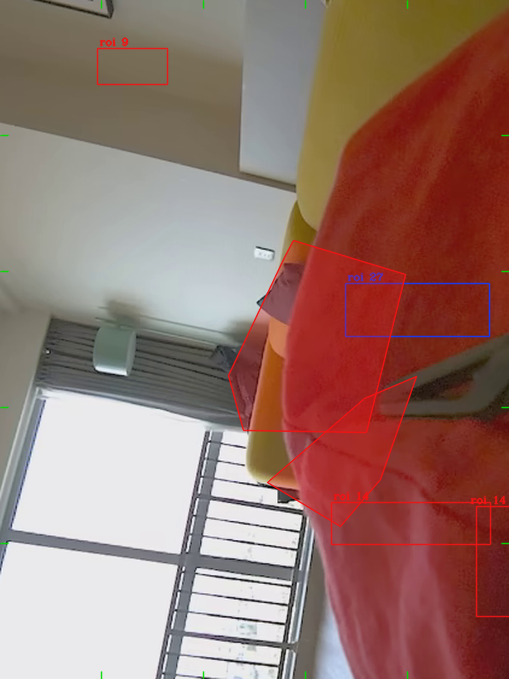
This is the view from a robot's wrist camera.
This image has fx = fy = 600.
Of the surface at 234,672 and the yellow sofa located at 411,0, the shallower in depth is the yellow sofa located at 411,0.
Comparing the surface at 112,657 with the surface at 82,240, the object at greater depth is the surface at 112,657.
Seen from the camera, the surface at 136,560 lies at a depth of 3.6 m.
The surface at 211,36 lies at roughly 2.1 m from the camera.
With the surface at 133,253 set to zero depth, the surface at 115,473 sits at 0.8 m.
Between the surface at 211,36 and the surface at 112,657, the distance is 3.2 m.
